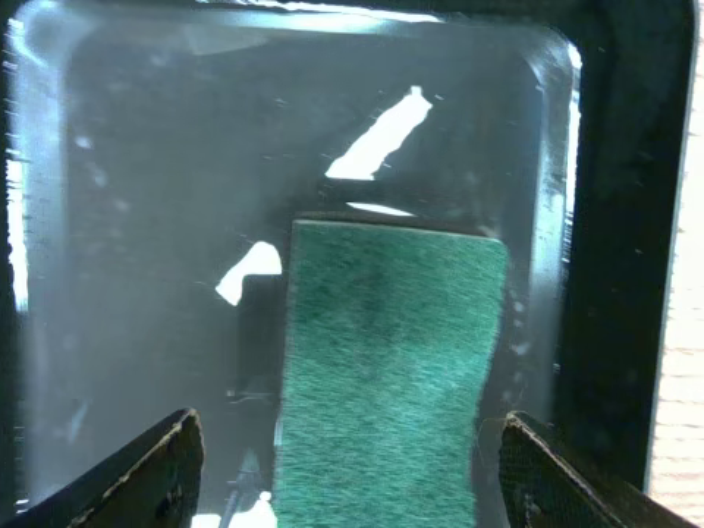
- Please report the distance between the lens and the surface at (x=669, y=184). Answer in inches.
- The distance from the camera to the surface at (x=669, y=184) is 4.4 in.
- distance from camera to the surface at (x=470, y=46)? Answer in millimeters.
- The camera sees the surface at (x=470, y=46) at a depth of 143 mm.
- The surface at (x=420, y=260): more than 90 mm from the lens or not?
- yep
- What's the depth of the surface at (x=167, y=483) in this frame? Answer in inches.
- The z-distance from the camera to the surface at (x=167, y=483) is 3.1 in.
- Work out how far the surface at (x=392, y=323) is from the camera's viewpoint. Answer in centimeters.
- From the viewpoint of this photo, the surface at (x=392, y=323) is 12.3 cm away.
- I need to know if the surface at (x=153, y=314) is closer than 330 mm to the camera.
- yep
